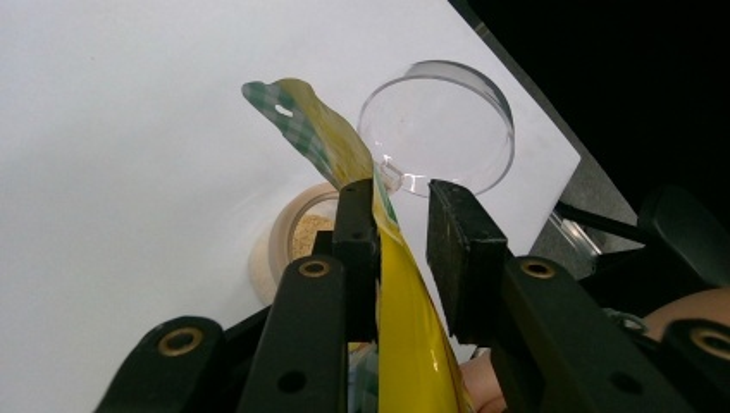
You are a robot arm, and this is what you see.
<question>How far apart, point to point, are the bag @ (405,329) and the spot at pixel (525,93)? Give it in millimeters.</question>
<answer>459 millimeters</answer>
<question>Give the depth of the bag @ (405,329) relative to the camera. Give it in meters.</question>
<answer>0.076 meters</answer>
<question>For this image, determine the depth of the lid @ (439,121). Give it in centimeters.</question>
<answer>18.7 centimeters</answer>
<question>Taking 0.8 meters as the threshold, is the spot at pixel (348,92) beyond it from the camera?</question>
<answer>no</answer>
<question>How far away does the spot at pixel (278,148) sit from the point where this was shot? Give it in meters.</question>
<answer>0.308 meters</answer>
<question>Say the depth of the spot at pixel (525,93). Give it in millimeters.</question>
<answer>460 millimeters</answer>
